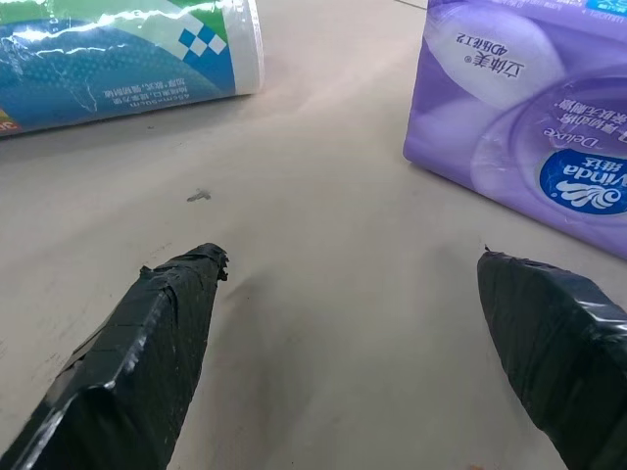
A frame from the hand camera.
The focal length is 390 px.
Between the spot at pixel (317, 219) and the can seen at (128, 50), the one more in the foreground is the spot at pixel (317, 219).
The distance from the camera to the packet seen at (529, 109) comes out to 111 mm.
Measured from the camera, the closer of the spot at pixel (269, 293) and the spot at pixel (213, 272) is the spot at pixel (213, 272).
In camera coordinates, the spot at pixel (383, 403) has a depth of 94 mm.
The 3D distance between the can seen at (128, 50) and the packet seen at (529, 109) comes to 151 mm.
